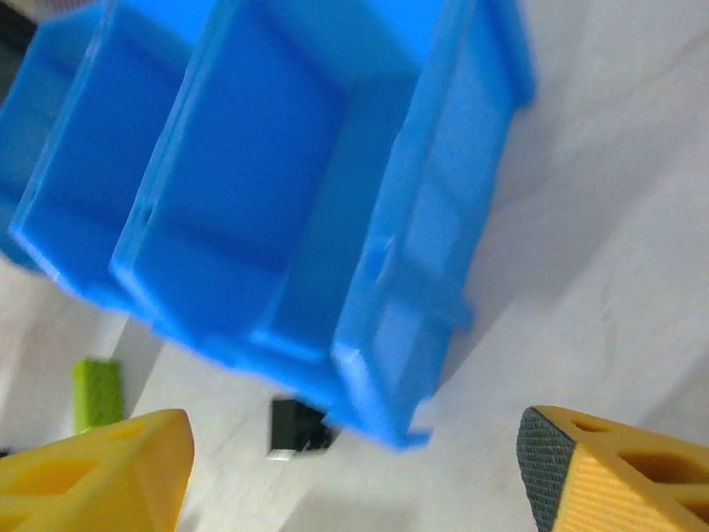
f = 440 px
Are my fingertips within 60 centimeters of the blue bin near (306,221)?
Options: Yes | No
Yes
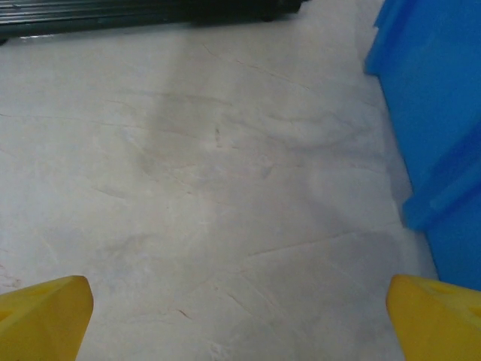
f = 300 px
Are my fingertips within 9 centimeters of the blue bin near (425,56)?
Options: No | Yes
No
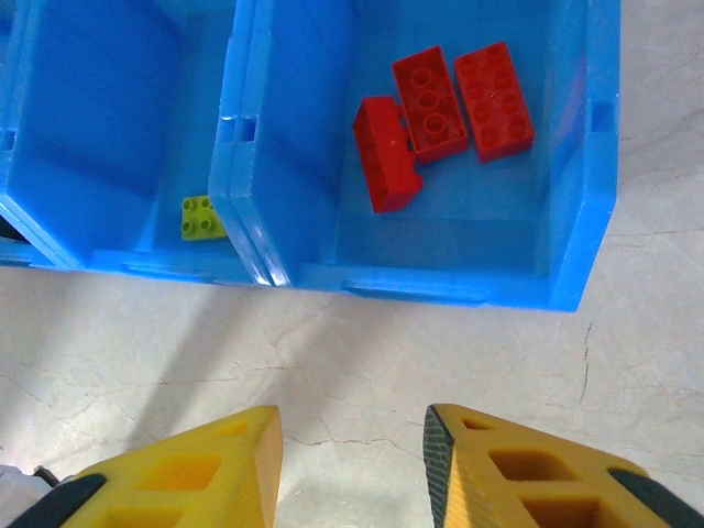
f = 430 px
Are my fingertips within 40 centimeters of the green lego?
Options: No | Yes
Yes
